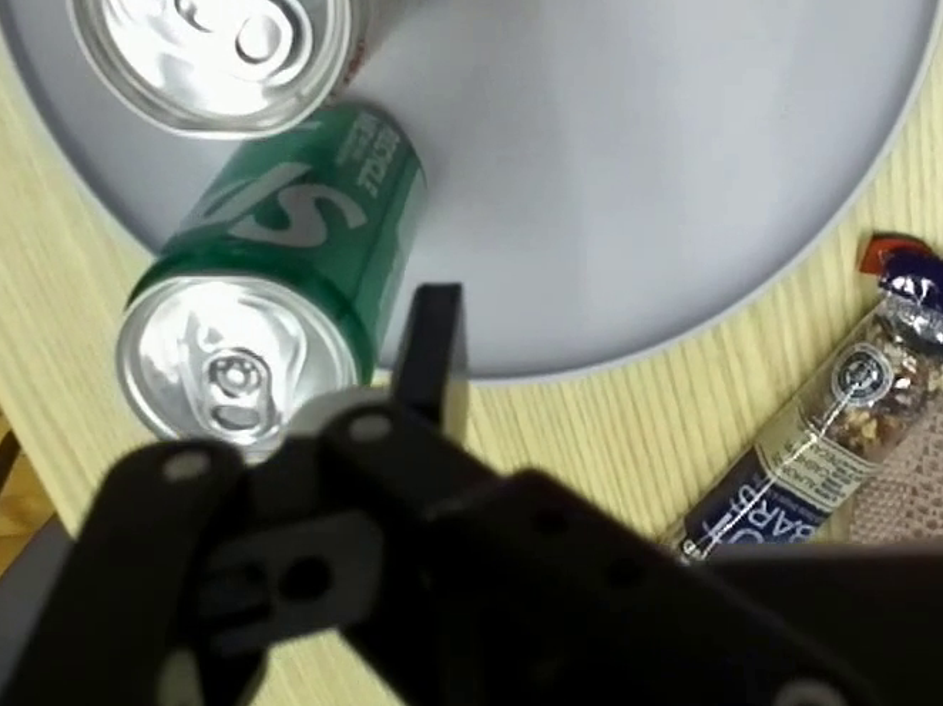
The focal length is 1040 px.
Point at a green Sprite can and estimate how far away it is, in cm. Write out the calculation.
Pixel: (265, 289)
Edge pixels: (167, 242), (389, 310)
Apparent size = sqrt((389 - 167)**2 + (310 - 242)**2) = 232 px
Physical size ~ 5.2 cm
Depth = focal length * physical size / apparent size = 1040 * 5.2 / 232 = 23.3 cm
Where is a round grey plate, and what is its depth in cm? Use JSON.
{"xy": [645, 80], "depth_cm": 30.6}
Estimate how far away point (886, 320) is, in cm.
32.1
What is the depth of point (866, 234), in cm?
32.6
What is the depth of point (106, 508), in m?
0.098
